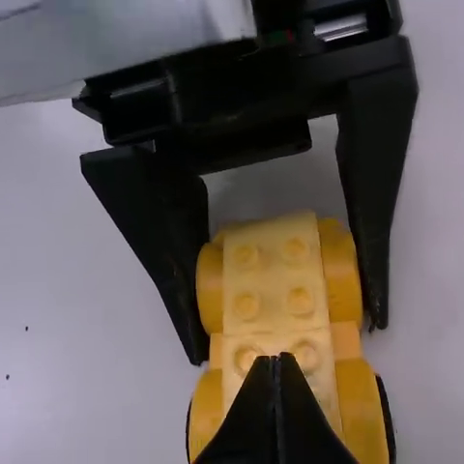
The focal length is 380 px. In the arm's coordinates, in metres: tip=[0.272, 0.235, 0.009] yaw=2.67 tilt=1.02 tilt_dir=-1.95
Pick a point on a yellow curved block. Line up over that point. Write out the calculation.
Yellow curved block: at (362, 413)
Going straight down, the gripper lands at: (296, 405)
Offset right in the image ≈ 0.021 m
Offset up in the image ≈ -0.007 m
Image right, in the arm's axes = (cos(yaw), sin(yaw)) = (cos(2.67), sin(2.67)) = (-0.891, 0.454)
Image up, in the arm's axes = (-sin(yaw), cos(yaw)) = (-0.454, -0.891)
Move = offset right × image right + offset up × image up = 0.021 × (-0.891, 0.454) + (-0.007) × (-0.454, -0.891) = (-0.016, 0.016) m
Goal = tip + move = (0.272, 0.235) + (-0.016, 0.016) = (0.256, 0.251) m
Length of the move = √((-0.016)² + 0.016²) = 0.023 m
Lined up before the move (within 0.02 m)? 0.023 ≥ 0.02, so no
